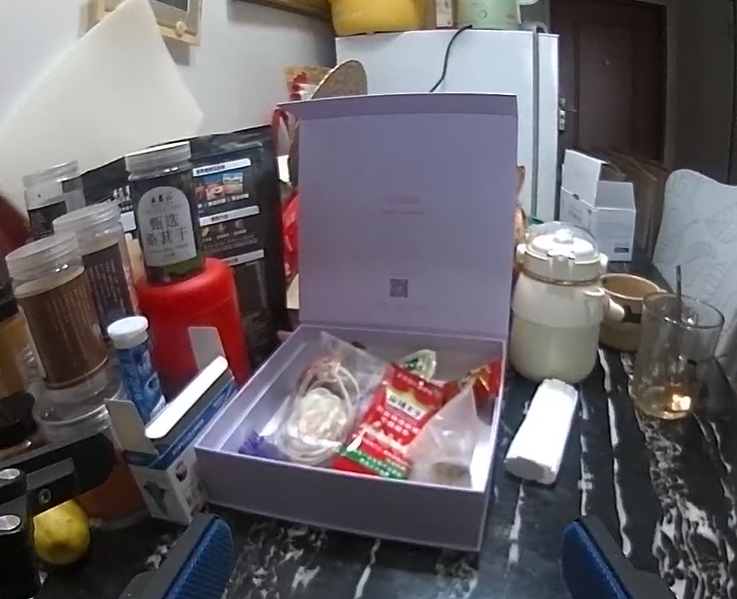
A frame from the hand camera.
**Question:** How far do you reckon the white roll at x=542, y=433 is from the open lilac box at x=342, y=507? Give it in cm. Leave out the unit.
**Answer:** 18.6

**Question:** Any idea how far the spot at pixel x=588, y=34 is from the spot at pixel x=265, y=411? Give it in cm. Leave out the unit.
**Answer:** 398.9

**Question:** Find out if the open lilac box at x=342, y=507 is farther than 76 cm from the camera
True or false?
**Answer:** False

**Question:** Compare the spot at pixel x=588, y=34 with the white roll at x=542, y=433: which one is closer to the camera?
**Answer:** white roll at x=542, y=433

